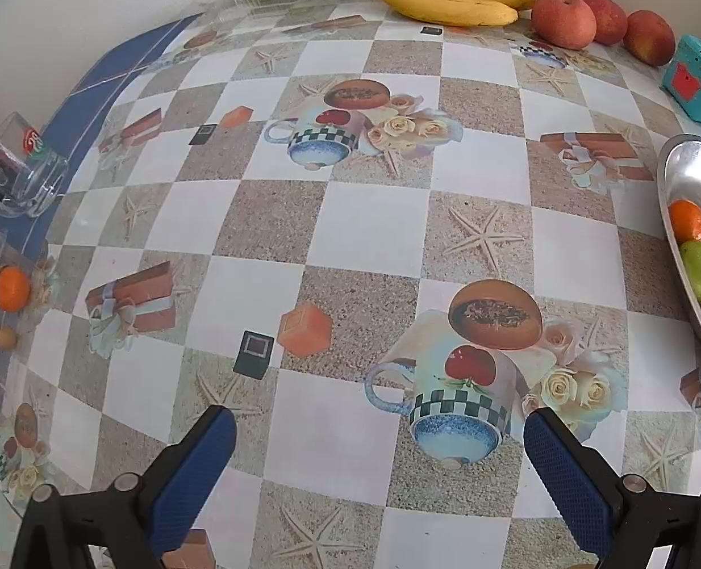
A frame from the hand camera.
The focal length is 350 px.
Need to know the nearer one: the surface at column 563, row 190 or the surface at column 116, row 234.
The surface at column 563, row 190.

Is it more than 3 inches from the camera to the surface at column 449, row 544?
Yes.

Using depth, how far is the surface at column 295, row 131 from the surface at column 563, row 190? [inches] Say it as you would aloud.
Eight inches.

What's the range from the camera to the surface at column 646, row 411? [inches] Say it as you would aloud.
Five inches.

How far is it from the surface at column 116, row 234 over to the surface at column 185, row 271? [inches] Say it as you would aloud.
Four inches.

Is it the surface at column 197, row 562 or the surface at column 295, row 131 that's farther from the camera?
The surface at column 295, row 131.

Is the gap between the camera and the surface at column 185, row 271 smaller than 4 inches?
No.

